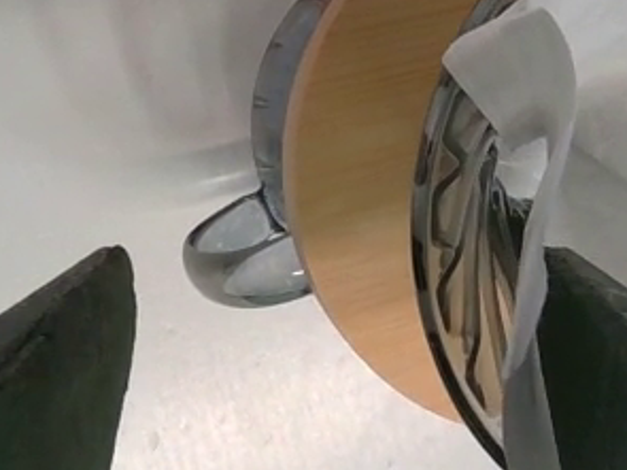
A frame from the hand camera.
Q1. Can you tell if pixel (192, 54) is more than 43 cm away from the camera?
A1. no

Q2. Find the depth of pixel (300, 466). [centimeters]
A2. roughly 30.9 cm

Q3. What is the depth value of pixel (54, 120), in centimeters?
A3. roughly 26.9 cm

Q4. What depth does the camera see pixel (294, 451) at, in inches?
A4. roughly 12.1 in

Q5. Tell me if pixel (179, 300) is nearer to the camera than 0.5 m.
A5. yes

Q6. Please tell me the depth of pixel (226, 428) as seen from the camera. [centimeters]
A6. roughly 30.0 cm

